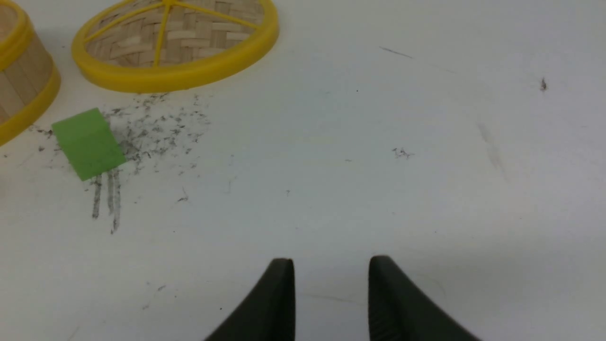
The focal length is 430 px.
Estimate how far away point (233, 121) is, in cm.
36.3
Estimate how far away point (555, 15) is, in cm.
45.1
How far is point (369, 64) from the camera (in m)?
0.41
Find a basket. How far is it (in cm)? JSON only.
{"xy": [156, 45], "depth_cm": 41.6}
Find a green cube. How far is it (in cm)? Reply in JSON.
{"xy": [83, 133], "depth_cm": 31.2}
